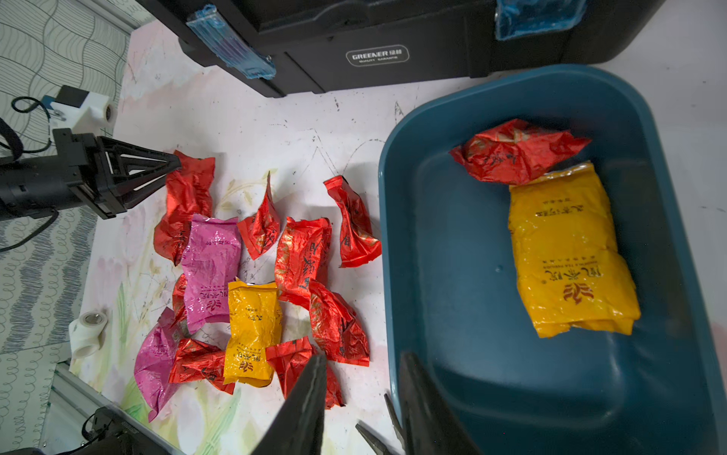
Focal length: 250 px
Question: quick check: the red sachet at (515, 151) left or right of the tool tip
Answer: right

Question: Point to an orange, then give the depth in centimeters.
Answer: No orange visible

